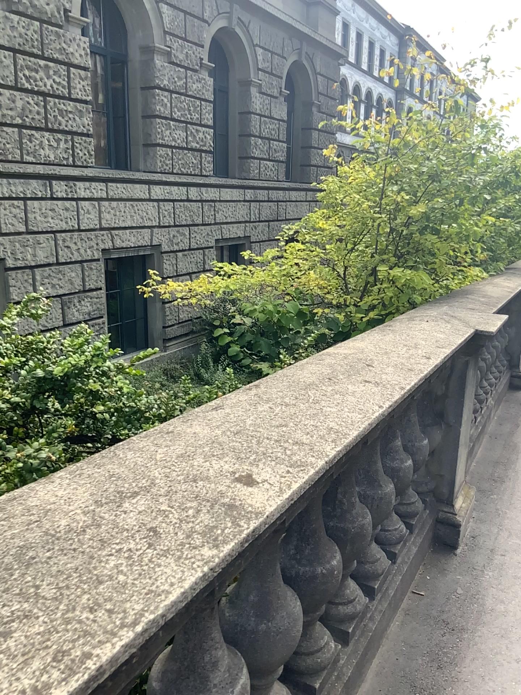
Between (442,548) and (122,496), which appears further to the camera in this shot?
(442,548)

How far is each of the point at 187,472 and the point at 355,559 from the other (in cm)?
112

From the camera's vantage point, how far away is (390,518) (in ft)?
7.05

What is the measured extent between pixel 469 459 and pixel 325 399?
9.24 feet

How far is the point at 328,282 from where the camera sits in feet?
12.5

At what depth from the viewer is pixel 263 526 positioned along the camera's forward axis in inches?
31.3

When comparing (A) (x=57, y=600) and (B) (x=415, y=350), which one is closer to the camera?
(A) (x=57, y=600)

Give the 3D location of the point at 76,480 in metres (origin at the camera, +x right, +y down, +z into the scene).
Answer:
(-0.27, 0.21, 0.85)

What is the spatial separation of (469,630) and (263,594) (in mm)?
1272

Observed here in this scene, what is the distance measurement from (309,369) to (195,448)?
608mm

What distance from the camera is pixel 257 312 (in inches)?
150

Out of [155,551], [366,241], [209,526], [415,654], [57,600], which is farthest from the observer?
[366,241]

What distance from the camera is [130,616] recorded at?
1.93 ft

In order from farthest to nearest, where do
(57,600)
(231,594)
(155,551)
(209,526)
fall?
(231,594), (209,526), (155,551), (57,600)

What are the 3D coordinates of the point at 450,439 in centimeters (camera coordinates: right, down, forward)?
(93, 49, 281)

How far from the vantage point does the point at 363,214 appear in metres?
3.78

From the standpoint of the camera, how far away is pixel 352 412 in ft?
4.11

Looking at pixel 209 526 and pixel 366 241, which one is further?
pixel 366 241

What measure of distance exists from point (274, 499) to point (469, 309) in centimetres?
199

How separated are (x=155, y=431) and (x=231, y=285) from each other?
2993mm

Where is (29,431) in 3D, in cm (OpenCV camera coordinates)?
(-67, 27, 168)

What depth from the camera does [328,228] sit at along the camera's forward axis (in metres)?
3.99

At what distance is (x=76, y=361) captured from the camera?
1674mm
